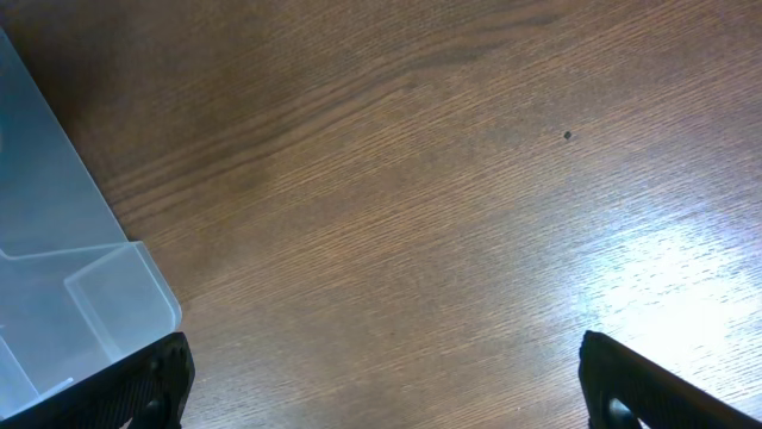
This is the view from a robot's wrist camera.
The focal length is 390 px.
Prompt: Operator question: is the container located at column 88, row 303 on the right of the gripper? Return JSON.
Response: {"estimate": false}

Prompt: Is the gripper going to be short of the container even after moving 0.08 m in the direction it points? Return JSON.
Response: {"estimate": true}

